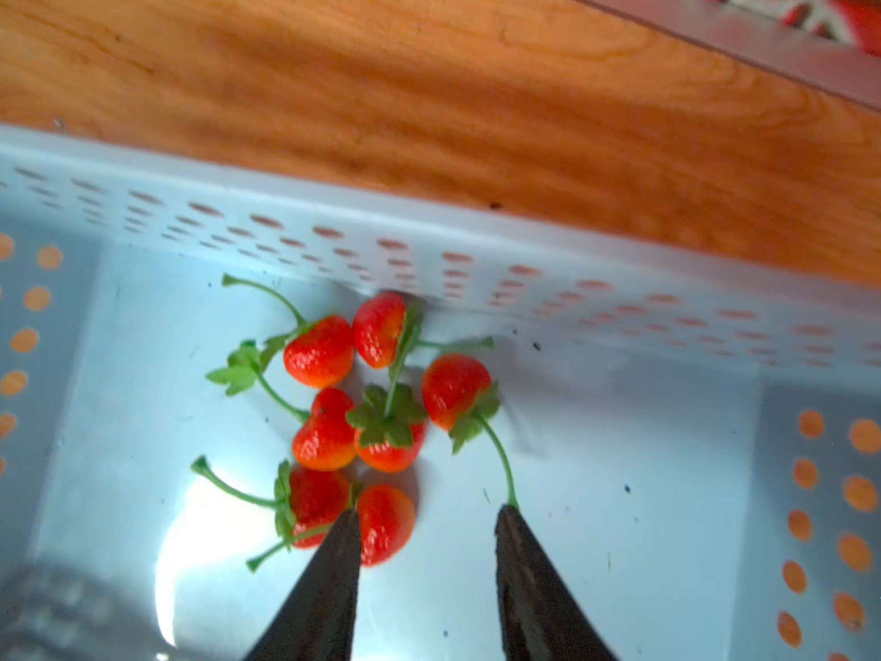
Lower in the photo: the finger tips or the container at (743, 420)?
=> The finger tips are lower in the photo.
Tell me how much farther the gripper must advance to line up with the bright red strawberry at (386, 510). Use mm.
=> 31 millimetres more.
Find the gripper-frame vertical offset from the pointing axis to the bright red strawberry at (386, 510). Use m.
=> It's 0.032 metres down.
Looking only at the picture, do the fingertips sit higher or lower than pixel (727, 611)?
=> In the picture, the fingertips appear higher than pixel (727, 611).
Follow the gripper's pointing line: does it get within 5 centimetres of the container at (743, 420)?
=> no
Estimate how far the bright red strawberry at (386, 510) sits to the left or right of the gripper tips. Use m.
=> 0.017 metres to the left, more or less.
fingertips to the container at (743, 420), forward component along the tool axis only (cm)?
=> 4.8 centimetres forward.
